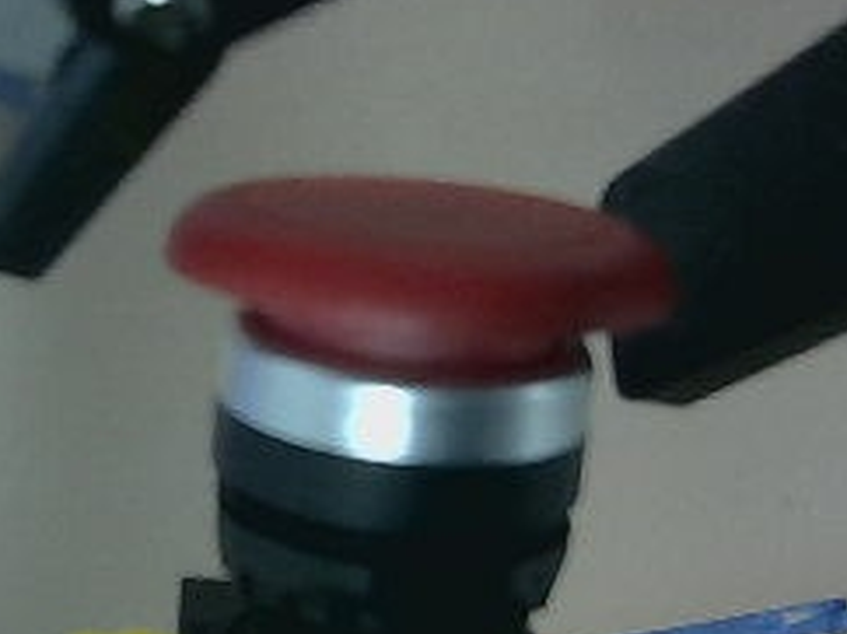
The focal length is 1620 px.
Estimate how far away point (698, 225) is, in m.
0.165
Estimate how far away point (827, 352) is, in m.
0.451
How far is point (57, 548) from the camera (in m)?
0.441
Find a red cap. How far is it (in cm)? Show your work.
Position in the image: (425, 281)
Opposite edges: (171, 265), (674, 295)
Size in the image = √((674 − 171)² + (295 − 265)²) = 504 px
Real size ≈ 4.4 cm
Depth = focal length × real size ÷ size in the image = 1620 × 4.4 ÷ 504 = 14.1 cm
